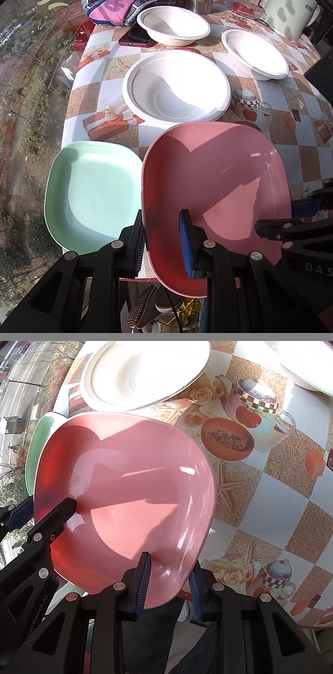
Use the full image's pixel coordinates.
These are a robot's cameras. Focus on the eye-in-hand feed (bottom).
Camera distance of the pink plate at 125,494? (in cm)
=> Depth: 11.2 cm.
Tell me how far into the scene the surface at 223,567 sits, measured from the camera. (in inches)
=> I'd say 5.4 in.
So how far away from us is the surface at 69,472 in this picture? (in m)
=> 0.117 m from the camera.
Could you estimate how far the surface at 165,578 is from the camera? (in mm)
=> Around 113 mm.
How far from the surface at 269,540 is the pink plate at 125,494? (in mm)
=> I'd say 129 mm.
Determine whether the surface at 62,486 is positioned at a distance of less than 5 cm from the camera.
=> No.
